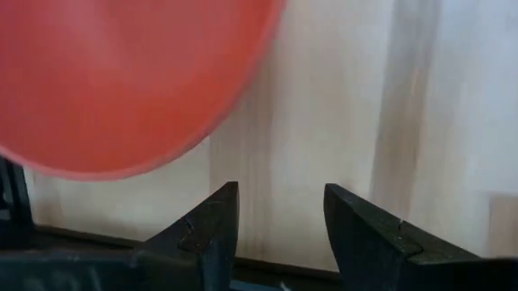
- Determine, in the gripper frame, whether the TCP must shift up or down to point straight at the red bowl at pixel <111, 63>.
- Up
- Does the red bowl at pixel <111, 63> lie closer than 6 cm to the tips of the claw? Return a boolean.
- False
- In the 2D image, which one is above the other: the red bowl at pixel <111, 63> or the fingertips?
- The red bowl at pixel <111, 63>
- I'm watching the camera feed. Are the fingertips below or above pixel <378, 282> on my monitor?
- Above
